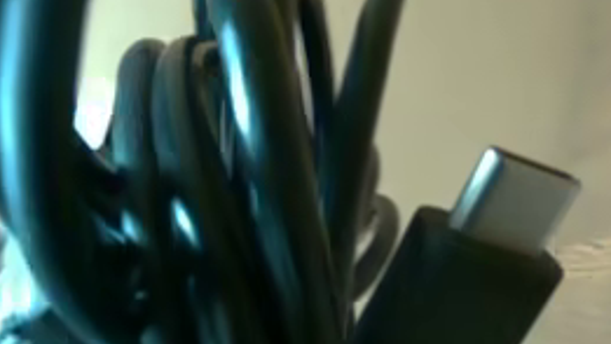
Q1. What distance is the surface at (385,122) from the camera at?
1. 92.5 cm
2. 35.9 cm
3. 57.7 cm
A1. 1

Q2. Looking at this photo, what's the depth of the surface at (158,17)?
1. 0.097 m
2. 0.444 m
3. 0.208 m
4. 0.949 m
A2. 4

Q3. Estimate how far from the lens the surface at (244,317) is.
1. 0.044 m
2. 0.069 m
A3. 2

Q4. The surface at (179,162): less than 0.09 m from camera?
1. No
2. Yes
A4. 2

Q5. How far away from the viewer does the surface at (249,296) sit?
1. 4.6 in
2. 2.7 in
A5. 2

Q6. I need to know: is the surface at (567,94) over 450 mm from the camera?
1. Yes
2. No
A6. 1

